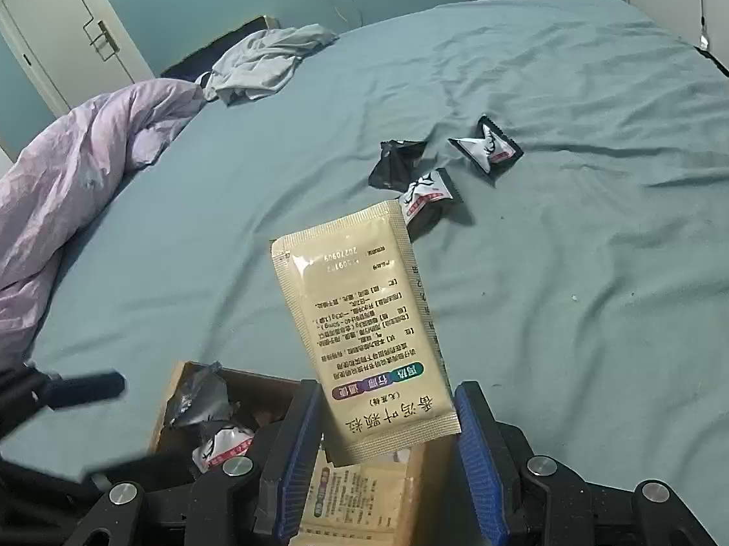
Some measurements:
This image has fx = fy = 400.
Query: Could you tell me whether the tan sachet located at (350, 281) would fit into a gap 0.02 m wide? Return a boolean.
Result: false
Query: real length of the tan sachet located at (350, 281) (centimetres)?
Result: 7.1
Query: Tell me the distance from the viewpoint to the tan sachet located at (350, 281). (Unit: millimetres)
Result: 117
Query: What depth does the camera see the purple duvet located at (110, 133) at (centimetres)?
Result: 64.0
